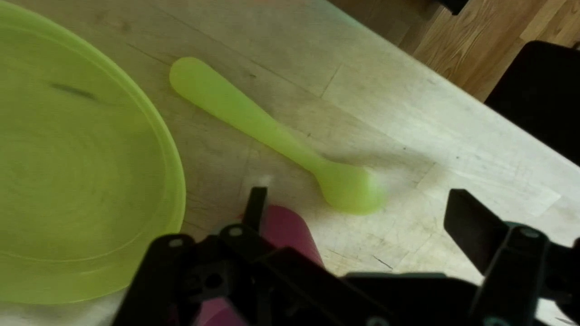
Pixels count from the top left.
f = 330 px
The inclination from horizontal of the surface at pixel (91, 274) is 59 deg.
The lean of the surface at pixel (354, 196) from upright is 83 deg.
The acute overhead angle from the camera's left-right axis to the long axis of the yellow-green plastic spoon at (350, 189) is 42 deg.
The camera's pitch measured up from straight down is 28 deg.
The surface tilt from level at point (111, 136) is 2 deg.
